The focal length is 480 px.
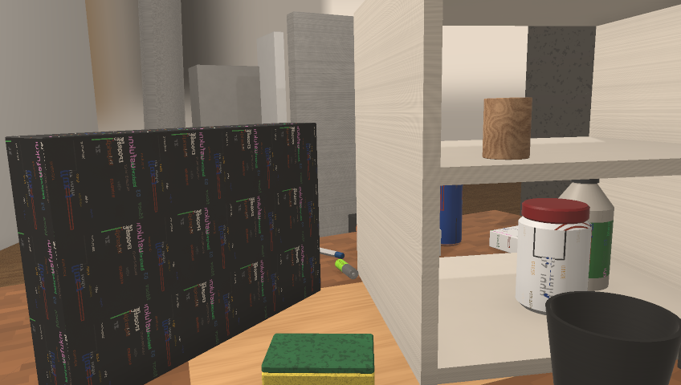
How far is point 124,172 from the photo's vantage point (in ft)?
1.226

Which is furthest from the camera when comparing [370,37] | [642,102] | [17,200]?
[642,102]

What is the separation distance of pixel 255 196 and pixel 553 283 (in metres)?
0.309

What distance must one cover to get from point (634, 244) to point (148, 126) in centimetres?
61.8

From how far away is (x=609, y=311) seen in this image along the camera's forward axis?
1.163 feet

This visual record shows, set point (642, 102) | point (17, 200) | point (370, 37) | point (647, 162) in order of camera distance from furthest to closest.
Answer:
point (642, 102) > point (370, 37) > point (647, 162) > point (17, 200)

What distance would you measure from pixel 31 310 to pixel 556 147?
0.514m

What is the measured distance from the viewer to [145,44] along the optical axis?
22.15 inches

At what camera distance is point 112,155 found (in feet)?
1.194

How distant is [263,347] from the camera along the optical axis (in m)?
0.463

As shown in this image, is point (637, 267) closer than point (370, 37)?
No

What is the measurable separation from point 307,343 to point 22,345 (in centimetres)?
29.4

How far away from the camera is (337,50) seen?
260.9 cm

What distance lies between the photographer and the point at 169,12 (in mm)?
562

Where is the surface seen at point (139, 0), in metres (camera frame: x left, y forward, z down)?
(0.233, 0.561, -0.223)

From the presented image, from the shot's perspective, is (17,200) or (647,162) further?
(647,162)

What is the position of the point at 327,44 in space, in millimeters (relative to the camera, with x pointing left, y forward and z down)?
(70, 2576, -788)

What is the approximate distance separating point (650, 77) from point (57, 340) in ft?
2.173

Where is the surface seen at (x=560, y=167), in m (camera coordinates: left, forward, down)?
(-0.173, 0.380, -0.020)

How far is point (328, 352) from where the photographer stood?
1.303 feet

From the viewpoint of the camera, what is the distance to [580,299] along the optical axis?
1.177 ft

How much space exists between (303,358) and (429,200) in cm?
16.1
